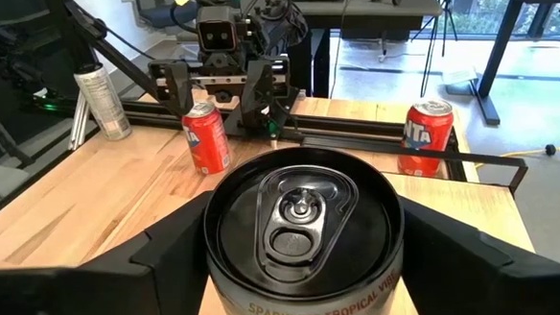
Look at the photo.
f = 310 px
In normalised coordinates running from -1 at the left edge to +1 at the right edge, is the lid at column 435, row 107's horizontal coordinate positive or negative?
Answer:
Positive
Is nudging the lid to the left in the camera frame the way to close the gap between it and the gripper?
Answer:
Yes
